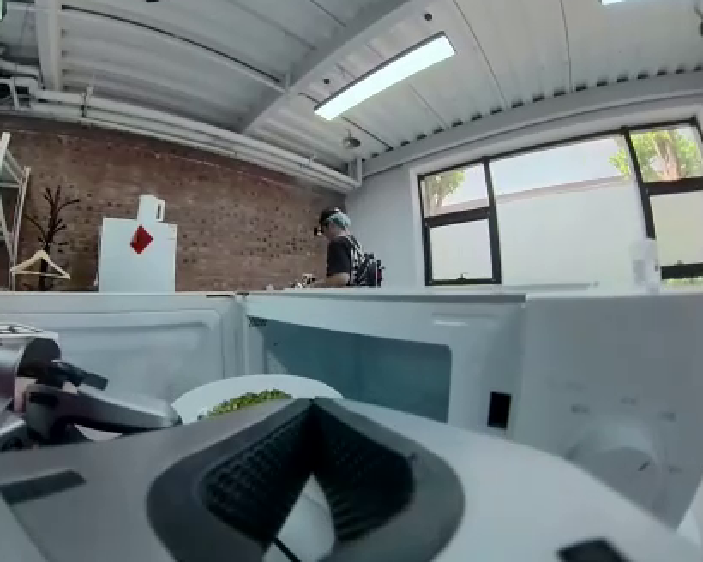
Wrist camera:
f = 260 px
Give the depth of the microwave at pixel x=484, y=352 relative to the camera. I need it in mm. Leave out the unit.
130
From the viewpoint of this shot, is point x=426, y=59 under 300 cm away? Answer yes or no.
Yes.
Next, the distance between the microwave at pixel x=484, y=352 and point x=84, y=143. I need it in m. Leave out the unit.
2.776
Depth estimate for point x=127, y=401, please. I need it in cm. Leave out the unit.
11.8
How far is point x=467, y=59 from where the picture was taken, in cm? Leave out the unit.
151.1
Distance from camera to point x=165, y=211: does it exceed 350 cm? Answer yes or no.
No.
